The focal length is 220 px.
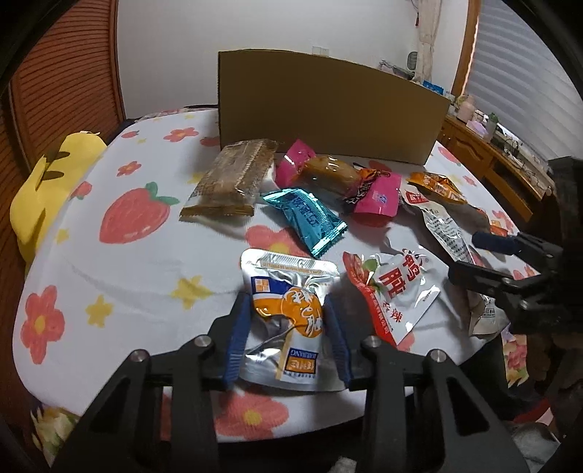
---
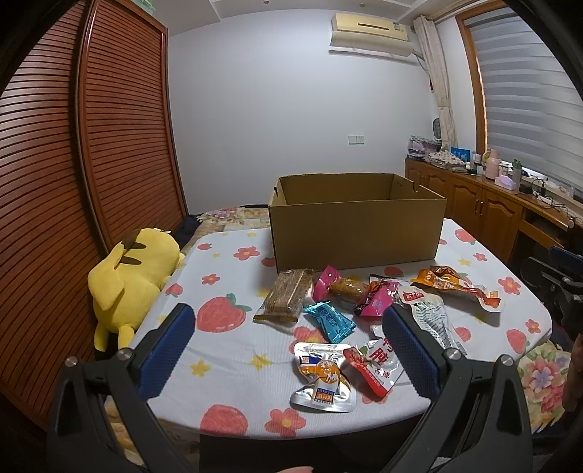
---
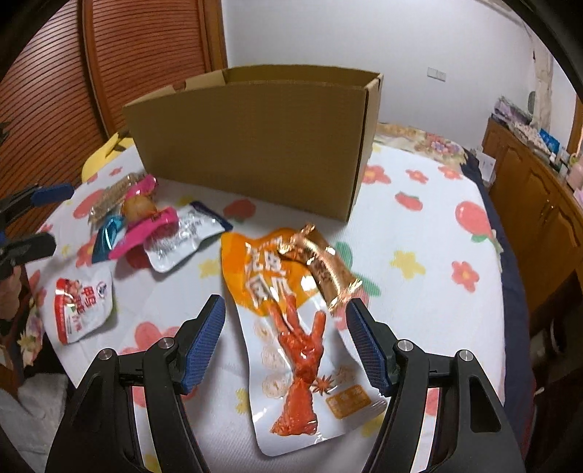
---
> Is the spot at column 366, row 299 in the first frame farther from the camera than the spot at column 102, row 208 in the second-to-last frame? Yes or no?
no
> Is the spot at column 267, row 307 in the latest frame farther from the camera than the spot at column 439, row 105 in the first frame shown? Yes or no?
no
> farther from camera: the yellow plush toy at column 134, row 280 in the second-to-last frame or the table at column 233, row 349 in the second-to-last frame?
the yellow plush toy
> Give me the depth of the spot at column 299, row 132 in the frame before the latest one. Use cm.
200.9 cm
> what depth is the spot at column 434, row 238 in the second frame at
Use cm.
34.7 cm
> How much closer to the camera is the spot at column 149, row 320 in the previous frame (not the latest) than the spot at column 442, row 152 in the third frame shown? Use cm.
63.0 cm
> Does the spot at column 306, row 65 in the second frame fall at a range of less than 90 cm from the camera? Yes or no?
no
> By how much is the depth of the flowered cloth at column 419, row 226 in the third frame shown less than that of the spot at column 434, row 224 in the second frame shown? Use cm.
13.4 cm
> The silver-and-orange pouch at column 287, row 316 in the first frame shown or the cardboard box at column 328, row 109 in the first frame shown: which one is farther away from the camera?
the cardboard box
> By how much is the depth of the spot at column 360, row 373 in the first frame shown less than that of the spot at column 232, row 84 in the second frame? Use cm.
167.5 cm
